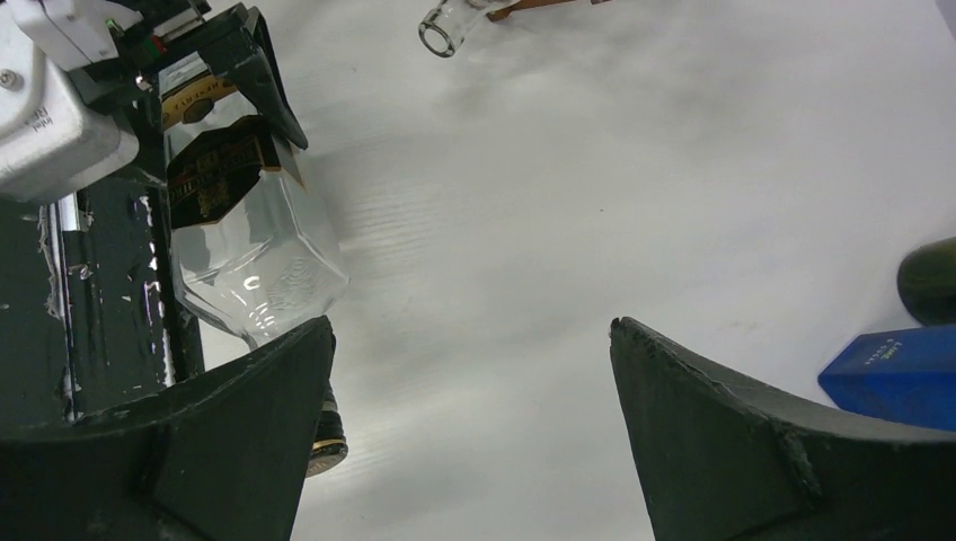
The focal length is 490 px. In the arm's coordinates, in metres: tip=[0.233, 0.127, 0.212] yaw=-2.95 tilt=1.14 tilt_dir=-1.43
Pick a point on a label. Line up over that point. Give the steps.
Label: at (213, 171)
Spot straight below the gripper: (439, 365)
Error right in the image ~ -0.120 m
Error up in the image ~ 0.086 m
Image right, in the arm's axes = (cos(yaw), sin(yaw)) = (cos(-2.95), sin(-2.95)) = (-0.982, -0.190)
Image up, in the arm's axes = (-sin(yaw), cos(yaw)) = (0.190, -0.982)
Move = error right * image right + error up * image up = -0.120 * (-0.982, -0.190) + 0.086 * (0.190, -0.982) = (0.134, -0.062) m
New position = tip + move = (0.233, 0.127) + (0.134, -0.062) = (0.367, 0.065) m
Distance to move = sqrt(0.134**2 + (-0.062)**2) = 0.148 m
Lined up already (within 0.02 m)? 0.148 >= 0.02, so no
